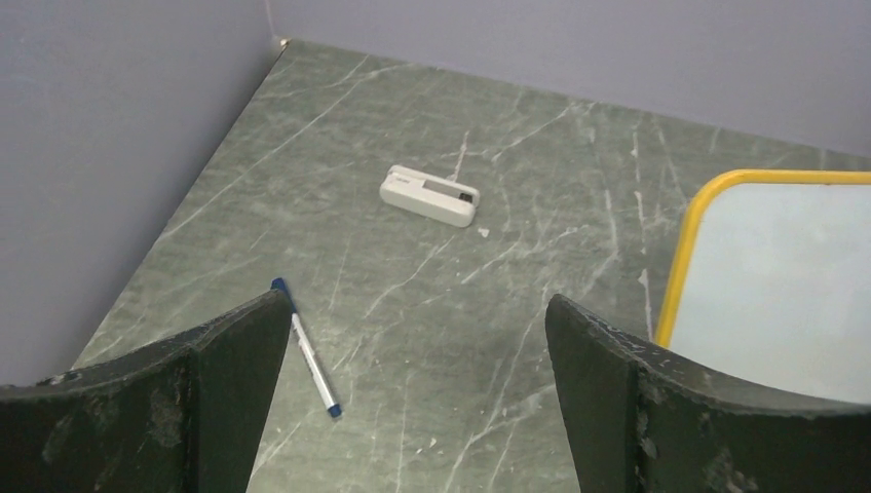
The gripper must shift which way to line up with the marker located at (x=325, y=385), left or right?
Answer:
left
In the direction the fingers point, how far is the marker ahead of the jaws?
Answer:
0.066 m
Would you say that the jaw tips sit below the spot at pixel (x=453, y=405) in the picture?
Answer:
no
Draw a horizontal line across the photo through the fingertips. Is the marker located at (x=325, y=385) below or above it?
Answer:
below
